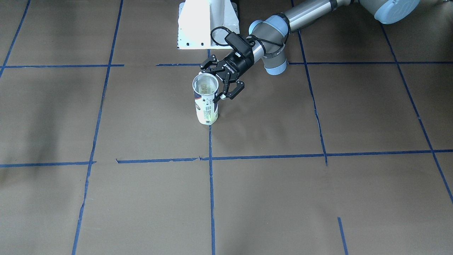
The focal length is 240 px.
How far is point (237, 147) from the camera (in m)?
0.85
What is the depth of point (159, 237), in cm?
72.8
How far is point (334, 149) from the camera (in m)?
0.87
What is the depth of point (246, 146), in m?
0.86
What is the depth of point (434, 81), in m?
1.01
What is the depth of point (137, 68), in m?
0.97
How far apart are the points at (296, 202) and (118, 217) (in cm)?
55.5
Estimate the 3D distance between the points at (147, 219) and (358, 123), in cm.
81.4
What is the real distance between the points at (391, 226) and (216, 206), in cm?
55.6
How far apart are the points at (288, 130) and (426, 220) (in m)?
0.52
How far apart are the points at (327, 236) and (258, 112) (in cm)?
46.8
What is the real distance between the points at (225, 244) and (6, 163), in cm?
75.1
